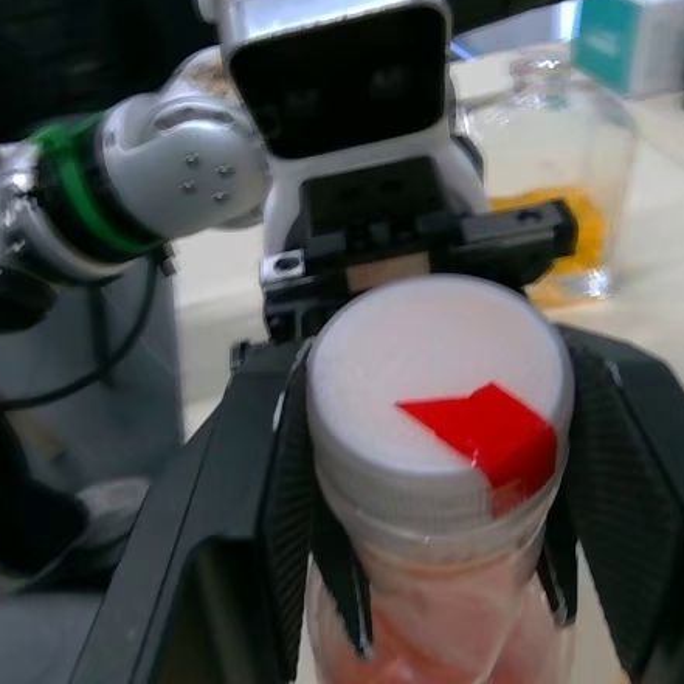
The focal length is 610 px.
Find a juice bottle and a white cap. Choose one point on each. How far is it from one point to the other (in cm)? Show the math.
Juice bottle: pixel (439, 377), depth ~ 8.2 cm
White cap: pixel (414, 342), depth ~ 8.8 cm
Difference across the image ~ 0.5 cm
Depth difference = 8.8 - 8.2 = 0.6 cm
Total distance = sqrt(difference across the image**2 + depth difference**2) = sqrt(0.5**2 + 0.6**2) = 0.8 cm
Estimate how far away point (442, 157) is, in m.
0.150
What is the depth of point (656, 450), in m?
0.062
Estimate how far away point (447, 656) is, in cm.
9.6
